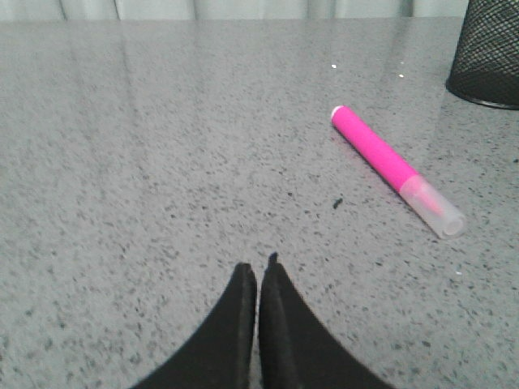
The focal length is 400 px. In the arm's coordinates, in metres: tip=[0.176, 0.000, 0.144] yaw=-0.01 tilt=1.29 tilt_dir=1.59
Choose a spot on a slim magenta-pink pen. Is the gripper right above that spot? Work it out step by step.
Slim magenta-pink pen: at (443, 218)
Going straight down, the gripper lands at: (265, 371)
Gap right in the image: about 0.087 m
Gap up in the image: about 0.071 m
Image right, in the arm's axes = (cos(yaw), sin(yaw)) = (cos(-0.01), sin(-0.01)) = (1.000, -0.010)
Image up, in the arm's axes = (-sin(yaw), cos(yaw)) = (0.010, 1.000)
Move = gap right * image right + gap up * image up = 0.087 * (1.000, -0.010) + 0.071 * (0.010, 1.000) = (0.088, 0.070) m
Goal = tip + move = (0.176, 0.000) + (0.088, 0.070) = (0.264, 0.070) m
Distance to move = sqrt(0.088^2 + 0.070^2) = 0.112 m
Lined up (within 0.02 m)? 0.112 >= 0.02, so no
